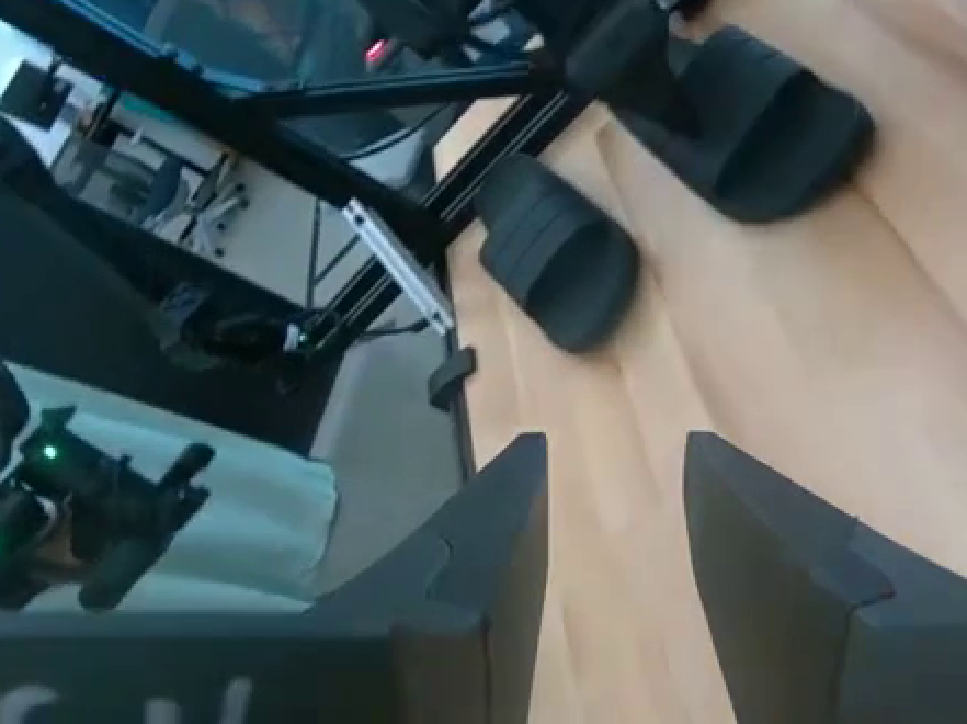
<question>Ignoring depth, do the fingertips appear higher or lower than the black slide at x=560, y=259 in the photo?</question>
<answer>lower</answer>
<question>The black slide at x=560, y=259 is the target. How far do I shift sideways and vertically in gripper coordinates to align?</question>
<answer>1.0 cm left; 7.1 cm down</answer>
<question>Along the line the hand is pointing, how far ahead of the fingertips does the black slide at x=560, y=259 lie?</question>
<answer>39.1 cm</answer>
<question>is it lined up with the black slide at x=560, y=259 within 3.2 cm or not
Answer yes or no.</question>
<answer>no</answer>
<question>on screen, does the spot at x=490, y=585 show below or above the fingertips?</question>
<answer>below</answer>
